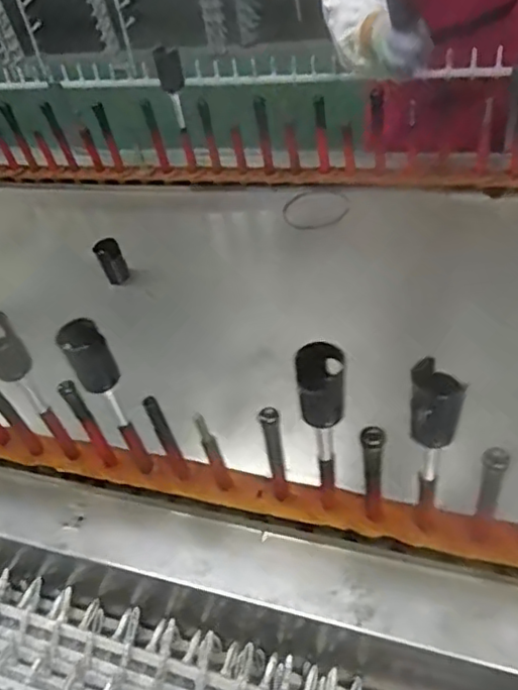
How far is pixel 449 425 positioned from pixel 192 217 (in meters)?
0.799

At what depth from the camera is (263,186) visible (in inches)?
44.73

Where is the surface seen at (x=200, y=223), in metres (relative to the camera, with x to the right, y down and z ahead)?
(-0.108, -0.223, 1.181)

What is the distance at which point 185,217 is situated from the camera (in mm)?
1194

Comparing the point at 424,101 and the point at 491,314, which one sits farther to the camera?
the point at 424,101

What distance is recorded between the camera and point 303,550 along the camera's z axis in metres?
0.669

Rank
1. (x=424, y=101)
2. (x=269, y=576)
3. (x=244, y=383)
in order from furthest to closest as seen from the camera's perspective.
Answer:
(x=424, y=101) → (x=244, y=383) → (x=269, y=576)

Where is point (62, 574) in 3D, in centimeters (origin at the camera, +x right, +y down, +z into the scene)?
(-25.2, 29.5, 80.0)

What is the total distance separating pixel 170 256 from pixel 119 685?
0.736 metres

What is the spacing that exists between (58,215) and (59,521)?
71.6 centimetres

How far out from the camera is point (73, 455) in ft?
2.545

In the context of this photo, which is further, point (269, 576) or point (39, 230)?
point (39, 230)

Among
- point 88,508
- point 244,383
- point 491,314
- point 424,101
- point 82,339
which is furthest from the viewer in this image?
point 424,101

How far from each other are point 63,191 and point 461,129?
0.821m

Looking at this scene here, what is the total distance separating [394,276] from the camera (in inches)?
40.07

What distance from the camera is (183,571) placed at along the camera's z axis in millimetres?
687

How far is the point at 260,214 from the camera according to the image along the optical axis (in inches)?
44.49

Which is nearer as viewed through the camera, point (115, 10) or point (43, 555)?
point (43, 555)

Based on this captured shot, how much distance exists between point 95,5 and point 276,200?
1.699 m

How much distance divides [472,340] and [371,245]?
221mm

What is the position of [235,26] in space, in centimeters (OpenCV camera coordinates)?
(-9.0, -122.7, 251.6)

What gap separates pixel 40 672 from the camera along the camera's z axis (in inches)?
27.26

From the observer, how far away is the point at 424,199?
990 millimetres
